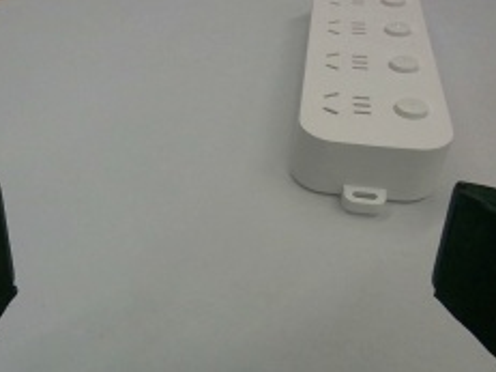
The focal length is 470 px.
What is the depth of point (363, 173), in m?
0.214
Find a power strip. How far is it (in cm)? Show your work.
Position in the image: (374, 140)
Endpoints: (304, 84), (444, 104)
Size in the image = √((444 − 304)² + (104 − 84)²) = 141 px
Real size ≈ 6.7 cm
Depth = focal length × real size ÷ size in the image = 470 × 6.7 ÷ 141 = 22.3 cm
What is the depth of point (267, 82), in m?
0.306
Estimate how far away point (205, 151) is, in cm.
25.8
